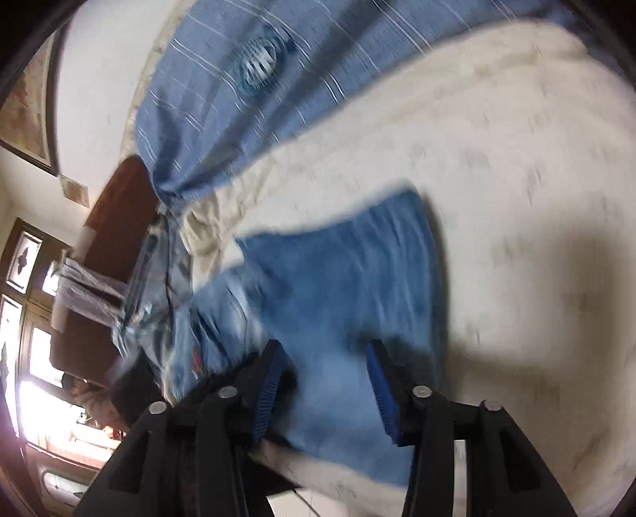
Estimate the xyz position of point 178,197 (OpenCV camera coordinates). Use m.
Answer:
(-0.391, -0.221, 0.561)

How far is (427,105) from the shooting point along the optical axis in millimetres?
179

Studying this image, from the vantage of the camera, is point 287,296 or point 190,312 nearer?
point 287,296

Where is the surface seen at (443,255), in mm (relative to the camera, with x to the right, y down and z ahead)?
(78, -14, 139)

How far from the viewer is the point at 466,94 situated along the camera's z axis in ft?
0.47

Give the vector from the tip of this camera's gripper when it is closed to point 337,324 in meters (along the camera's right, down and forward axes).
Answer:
(0.012, -0.002, 0.049)

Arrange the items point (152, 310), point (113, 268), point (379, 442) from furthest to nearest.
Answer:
point (113, 268), point (152, 310), point (379, 442)

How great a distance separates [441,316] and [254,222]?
0.35m

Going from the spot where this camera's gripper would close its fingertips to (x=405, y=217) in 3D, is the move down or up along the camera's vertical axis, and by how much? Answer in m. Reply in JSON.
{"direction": "up", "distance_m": 0.076}

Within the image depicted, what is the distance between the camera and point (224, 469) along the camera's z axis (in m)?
0.04

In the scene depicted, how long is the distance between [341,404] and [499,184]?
18.8cm

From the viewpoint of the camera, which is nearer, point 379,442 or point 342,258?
point 379,442

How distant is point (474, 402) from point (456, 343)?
3.6 cm

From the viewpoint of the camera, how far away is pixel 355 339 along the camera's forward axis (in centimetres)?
16.6

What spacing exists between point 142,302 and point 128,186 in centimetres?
56.7

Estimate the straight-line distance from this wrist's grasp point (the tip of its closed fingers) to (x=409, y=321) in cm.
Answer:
5.3

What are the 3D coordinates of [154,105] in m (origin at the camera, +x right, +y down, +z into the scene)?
(-0.425, -0.442, 0.393)

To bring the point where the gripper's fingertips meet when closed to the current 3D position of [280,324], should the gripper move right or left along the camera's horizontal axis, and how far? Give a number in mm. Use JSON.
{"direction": "left", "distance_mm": 37}

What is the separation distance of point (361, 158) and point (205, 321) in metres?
0.31

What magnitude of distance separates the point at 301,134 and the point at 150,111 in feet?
1.51

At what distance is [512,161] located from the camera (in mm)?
108

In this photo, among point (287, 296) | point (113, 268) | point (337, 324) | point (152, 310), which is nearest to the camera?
point (337, 324)

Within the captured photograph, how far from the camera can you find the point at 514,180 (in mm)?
106

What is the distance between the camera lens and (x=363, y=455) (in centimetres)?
13.1

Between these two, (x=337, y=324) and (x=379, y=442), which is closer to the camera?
(x=379, y=442)

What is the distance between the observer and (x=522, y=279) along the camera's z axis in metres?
0.10

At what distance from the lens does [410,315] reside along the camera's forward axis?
13.6 centimetres
